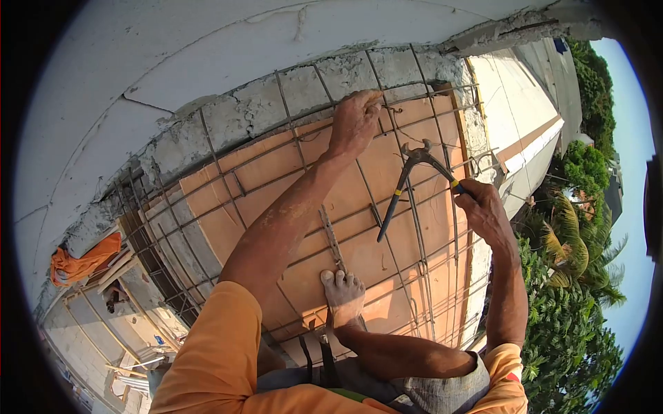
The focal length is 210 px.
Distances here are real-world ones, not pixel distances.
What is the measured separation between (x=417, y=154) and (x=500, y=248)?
19.7 cm

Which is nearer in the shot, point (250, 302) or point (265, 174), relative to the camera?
point (250, 302)

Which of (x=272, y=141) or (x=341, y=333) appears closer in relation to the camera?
(x=272, y=141)

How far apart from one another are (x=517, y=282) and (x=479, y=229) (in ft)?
0.37

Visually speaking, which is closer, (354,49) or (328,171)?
(328,171)

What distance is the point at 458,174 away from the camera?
1.601 ft

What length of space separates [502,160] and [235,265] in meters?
5.33

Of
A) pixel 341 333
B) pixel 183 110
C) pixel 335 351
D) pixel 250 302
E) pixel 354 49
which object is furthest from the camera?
pixel 335 351

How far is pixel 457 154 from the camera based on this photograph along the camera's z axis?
0.47 m

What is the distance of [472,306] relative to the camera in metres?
0.67

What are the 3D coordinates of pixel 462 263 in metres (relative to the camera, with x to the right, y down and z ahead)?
(0.415, 0.189, 0.607)

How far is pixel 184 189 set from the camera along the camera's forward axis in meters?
0.34

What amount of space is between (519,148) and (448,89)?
5.69 metres

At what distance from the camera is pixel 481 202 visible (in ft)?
0.84

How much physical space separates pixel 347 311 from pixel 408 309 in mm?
243

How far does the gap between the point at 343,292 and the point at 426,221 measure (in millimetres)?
266

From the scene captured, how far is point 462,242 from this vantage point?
1.844 ft

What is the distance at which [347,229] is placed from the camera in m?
0.45

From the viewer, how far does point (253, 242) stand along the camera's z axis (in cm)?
24.4

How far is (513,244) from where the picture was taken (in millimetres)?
223

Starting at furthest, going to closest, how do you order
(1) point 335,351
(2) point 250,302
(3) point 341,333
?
(1) point 335,351 > (3) point 341,333 > (2) point 250,302

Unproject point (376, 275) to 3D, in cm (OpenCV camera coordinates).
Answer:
(9.5, 17.3, 51.2)

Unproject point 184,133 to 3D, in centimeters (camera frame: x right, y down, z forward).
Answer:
(-30.4, -14.6, 31.6)
